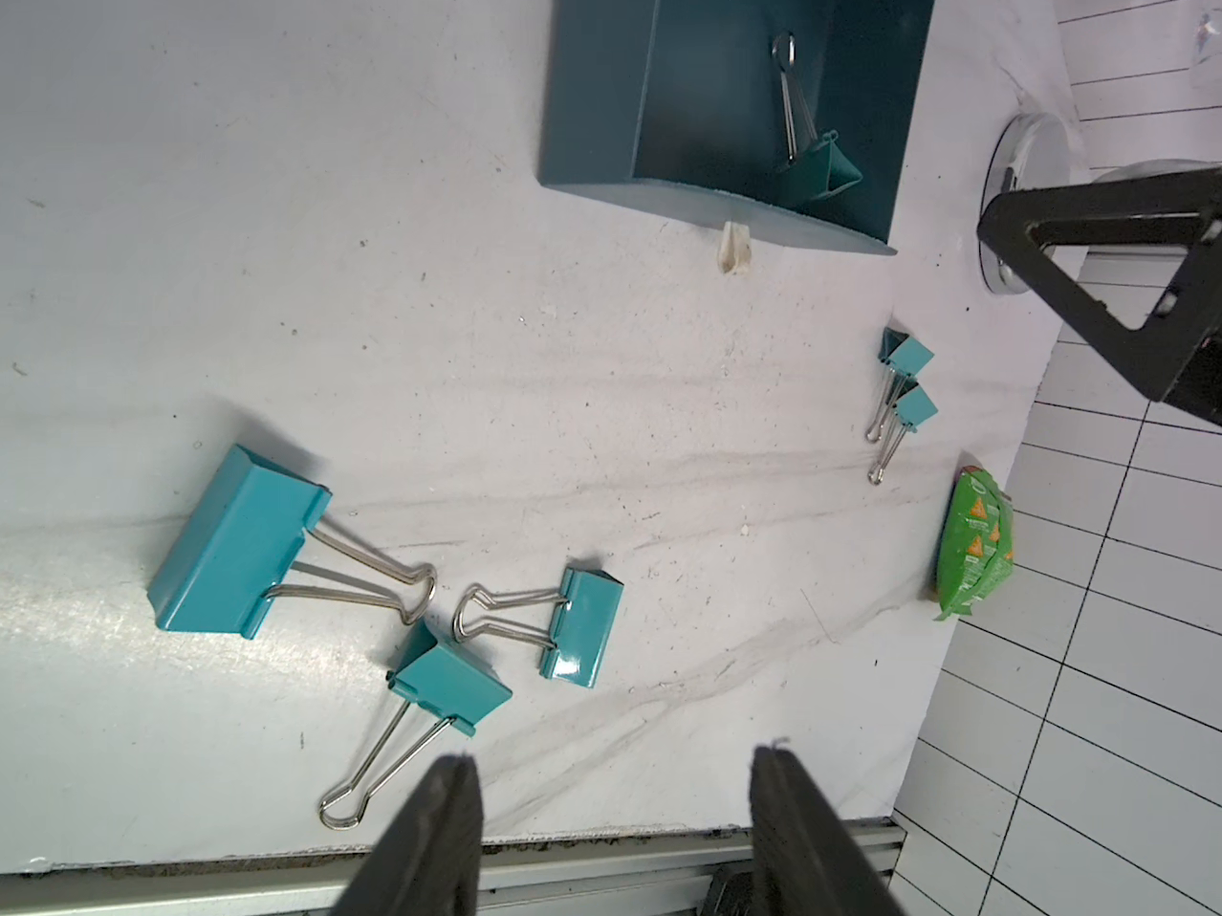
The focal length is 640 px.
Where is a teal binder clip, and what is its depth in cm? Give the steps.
Pixel: (442, 679)
Edge pixels: (354, 826), (468, 654)
Size in the image = √((468 - 354)² + (826 - 654)²) = 206 px
True size ≈ 8.5 cm
Distance from the camera = focal length · true size / size in the image = 640 · 8.5 / 206 = 26.4 cm
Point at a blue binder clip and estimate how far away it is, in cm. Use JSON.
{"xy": [588, 595], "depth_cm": 31.9}
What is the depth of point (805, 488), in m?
0.458
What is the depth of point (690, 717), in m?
0.422
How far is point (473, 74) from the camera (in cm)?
23.8
